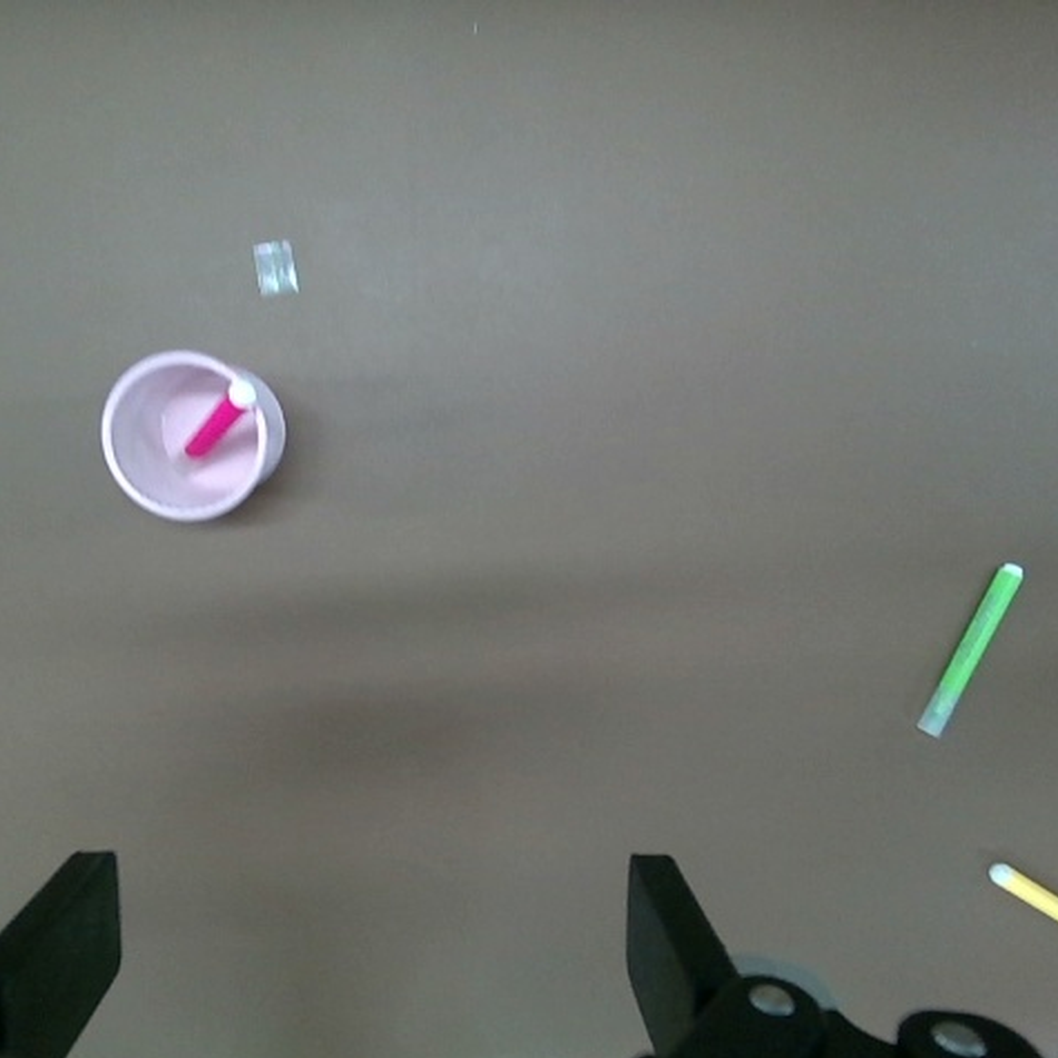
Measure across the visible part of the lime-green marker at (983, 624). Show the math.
Actual size ≈ 13.2 cm
Endpoints: (927, 733), (1015, 566)
Size in the image = √((1015 - 927)² + (733 - 566)²) = 189 px
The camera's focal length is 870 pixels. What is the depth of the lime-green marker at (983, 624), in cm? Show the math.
Depth = focal length × actual size / size in the image = 870 × 13.2 / 189 = 60.8 cm
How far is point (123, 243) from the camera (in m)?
0.55
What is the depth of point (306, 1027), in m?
0.65
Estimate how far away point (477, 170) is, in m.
0.55
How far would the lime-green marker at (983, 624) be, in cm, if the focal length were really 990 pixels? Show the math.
Depth = focal length × actual size / size in the image = 990 × 13.2 / 189 = 69.1 cm
